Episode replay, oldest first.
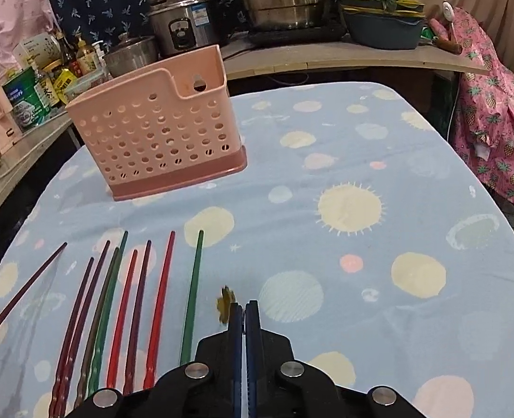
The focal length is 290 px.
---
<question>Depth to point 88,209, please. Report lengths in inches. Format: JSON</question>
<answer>{"answer_in": 15}</answer>
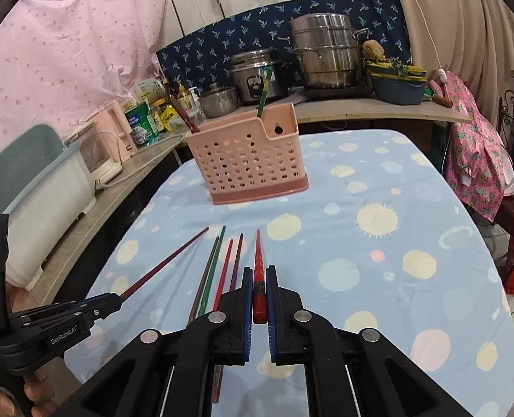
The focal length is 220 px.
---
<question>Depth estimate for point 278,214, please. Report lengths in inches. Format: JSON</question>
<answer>{"answer_in": 14}</answer>
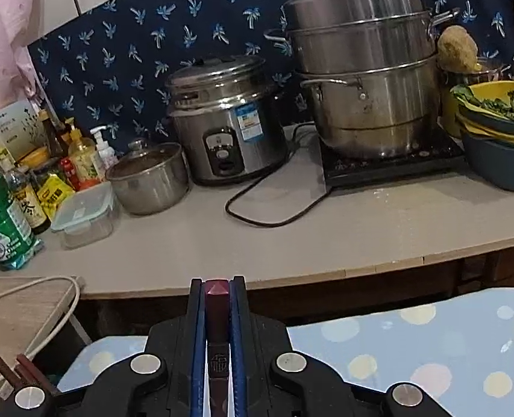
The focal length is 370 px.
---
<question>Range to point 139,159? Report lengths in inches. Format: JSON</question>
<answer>{"answer_in": 32}</answer>
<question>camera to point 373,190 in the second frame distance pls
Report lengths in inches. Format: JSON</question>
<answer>{"answer_in": 13}</answer>
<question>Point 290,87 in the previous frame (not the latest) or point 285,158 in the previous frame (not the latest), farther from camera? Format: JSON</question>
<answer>{"answer": "point 290,87 in the previous frame (not the latest)"}</answer>
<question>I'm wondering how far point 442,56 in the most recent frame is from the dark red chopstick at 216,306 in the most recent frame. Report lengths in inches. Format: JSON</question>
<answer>{"answer_in": 31}</answer>
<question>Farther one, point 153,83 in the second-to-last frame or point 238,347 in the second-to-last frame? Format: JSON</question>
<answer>{"answer": "point 153,83 in the second-to-last frame"}</answer>
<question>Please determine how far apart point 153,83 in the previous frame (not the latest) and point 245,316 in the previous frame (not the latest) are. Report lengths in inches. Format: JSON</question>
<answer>{"answer_in": 57}</answer>
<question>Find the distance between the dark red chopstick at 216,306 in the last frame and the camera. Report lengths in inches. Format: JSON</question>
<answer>{"answer_in": 4}</answer>
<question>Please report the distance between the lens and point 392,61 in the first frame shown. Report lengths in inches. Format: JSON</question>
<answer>{"answer_in": 22}</answer>
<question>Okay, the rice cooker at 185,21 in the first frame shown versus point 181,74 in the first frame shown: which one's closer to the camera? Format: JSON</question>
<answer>{"answer": "point 181,74 in the first frame shown"}</answer>
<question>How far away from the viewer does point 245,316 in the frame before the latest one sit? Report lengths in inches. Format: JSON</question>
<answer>{"answer_in": 3}</answer>
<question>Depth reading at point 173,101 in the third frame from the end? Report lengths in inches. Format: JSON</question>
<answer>{"answer_in": 11}</answer>
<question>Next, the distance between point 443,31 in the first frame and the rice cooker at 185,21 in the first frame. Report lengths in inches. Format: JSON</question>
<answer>{"answer_in": 35}</answer>
